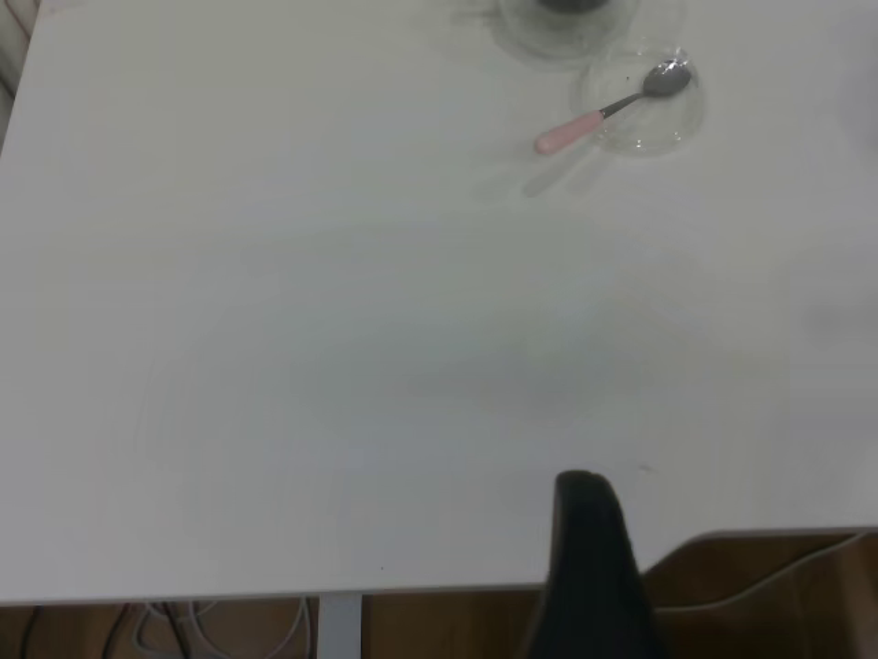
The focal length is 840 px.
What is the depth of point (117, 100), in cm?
59.2
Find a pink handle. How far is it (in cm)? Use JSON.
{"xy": [550, 143], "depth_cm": 56.1}
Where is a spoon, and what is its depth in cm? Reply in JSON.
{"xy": [668, 78], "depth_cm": 58.6}
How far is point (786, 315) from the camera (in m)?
0.508
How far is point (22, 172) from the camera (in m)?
0.568
